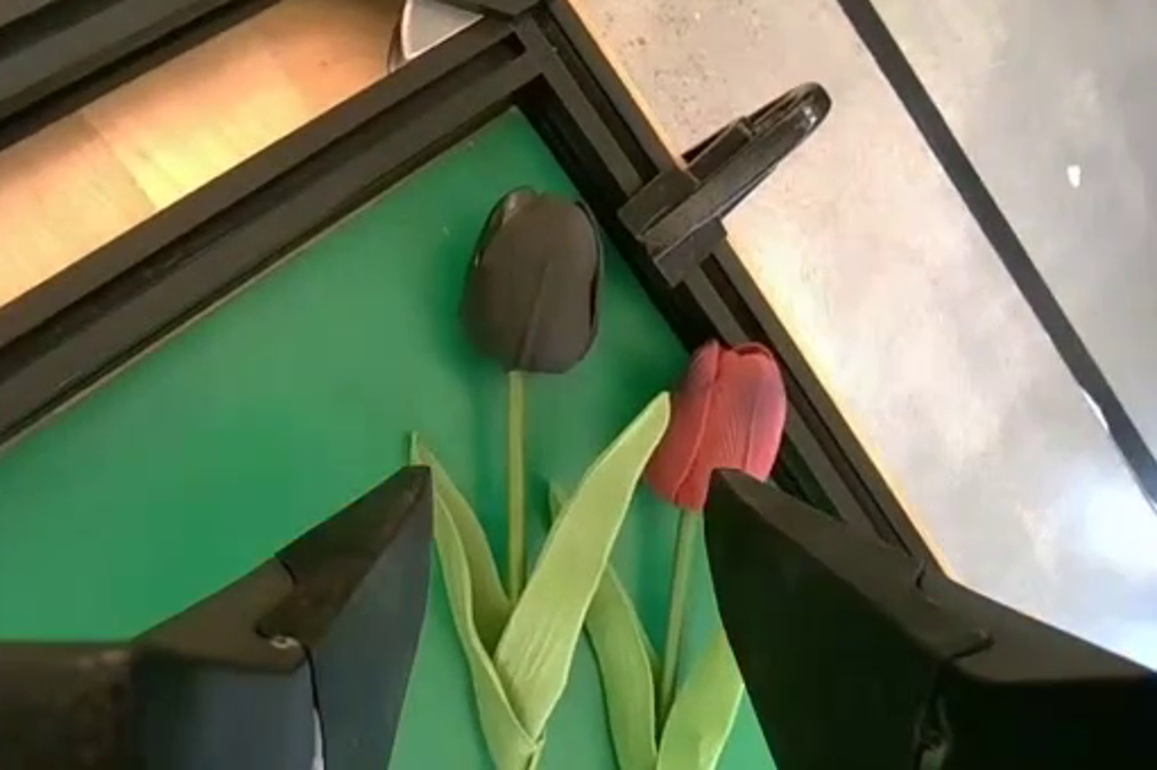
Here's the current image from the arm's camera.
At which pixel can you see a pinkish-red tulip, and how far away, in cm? <723, 413>, 18.8 cm
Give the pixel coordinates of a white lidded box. This photo doesn't show any white lidded box.
